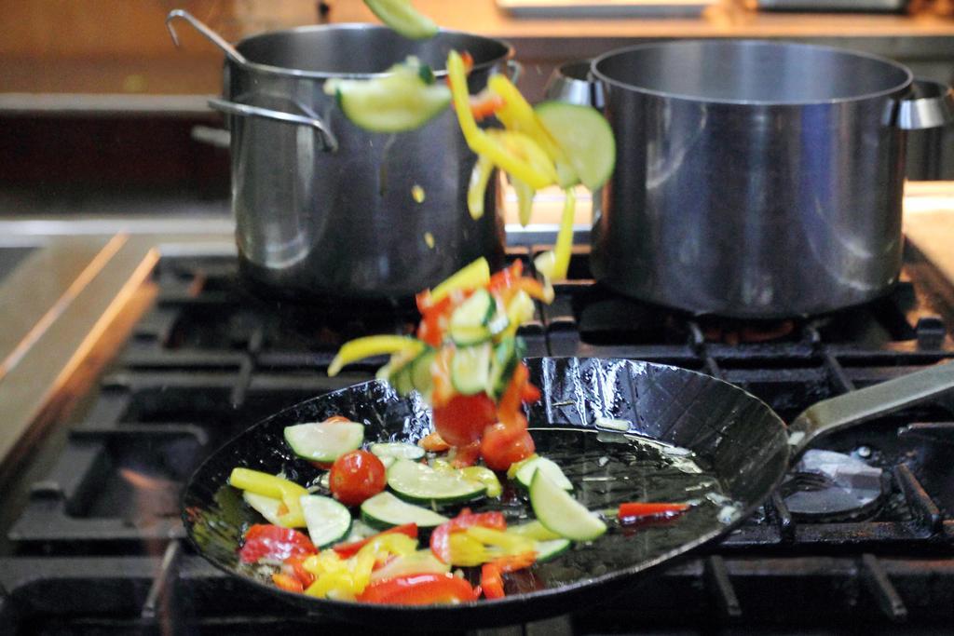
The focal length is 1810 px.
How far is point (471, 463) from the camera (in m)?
1.231
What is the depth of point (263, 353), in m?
1.447
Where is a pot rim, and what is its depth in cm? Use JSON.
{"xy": [750, 101], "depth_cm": 144.1}
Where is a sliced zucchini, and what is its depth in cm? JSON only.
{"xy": [390, 100], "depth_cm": 115.8}
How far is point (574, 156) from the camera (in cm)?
122.9
